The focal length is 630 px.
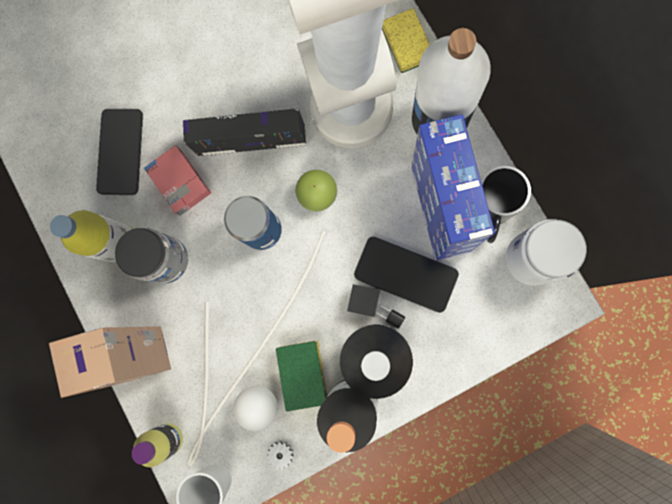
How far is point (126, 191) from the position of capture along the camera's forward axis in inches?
40.49

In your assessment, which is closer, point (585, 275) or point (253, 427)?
point (253, 427)

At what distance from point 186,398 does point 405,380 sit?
16.38 inches

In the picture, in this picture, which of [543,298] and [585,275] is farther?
[585,275]

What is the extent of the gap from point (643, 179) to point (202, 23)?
75.5 centimetres

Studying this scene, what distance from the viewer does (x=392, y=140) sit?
1.015 meters

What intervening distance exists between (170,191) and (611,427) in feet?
3.901

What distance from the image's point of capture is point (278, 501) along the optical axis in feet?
5.111

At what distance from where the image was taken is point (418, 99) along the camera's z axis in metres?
0.843

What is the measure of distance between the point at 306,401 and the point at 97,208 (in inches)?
18.48

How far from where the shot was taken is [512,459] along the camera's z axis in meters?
1.529

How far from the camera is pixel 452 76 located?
74.4 cm

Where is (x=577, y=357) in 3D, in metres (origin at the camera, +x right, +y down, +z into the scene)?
(0.595, 0.260, 1.545)

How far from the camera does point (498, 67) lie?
4.150 feet

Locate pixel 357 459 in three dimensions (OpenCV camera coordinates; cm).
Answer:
(5.3, 51.4, 155.6)

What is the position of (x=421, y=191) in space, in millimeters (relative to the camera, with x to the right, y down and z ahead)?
(129, -92, 948)

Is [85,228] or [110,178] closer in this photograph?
[85,228]

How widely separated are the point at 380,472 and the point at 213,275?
0.799m

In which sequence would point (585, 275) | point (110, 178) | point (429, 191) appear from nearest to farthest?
point (429, 191) → point (110, 178) → point (585, 275)

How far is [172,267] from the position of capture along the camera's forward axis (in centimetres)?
94.7

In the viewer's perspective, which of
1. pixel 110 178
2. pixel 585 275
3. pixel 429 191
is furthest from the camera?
pixel 585 275

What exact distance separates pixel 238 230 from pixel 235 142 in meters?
0.164

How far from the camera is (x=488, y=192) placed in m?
0.990
